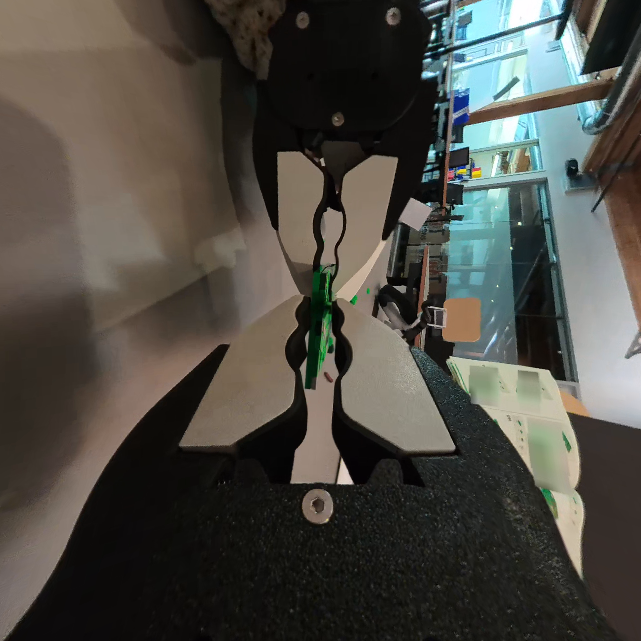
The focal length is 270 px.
(1) How far away from the viewer does the spot at <639, 96> sit?
Solution: The spot at <639, 96> is at a depth of 3.34 m.
(2) Looking at this photo, what's the depth of the spot at <292, 9>?
Solution: From where the picture was taken, the spot at <292, 9> is about 0.12 m away.
(3) What is the distance between the camera and the spot at <429, 348>?
Solution: The distance from the camera to the spot at <429, 348> is 2.81 m.
(4) Measure how far the spot at <443, 277> and the spot at <522, 61> are from each other.
Solution: The Euclidean distance from the spot at <443, 277> to the spot at <522, 61> measures 3.82 m.
(5) How far away from the viewer does the spot at <443, 277> sit?
Solution: The estimated depth of the spot at <443, 277> from the camera is 4.70 m.
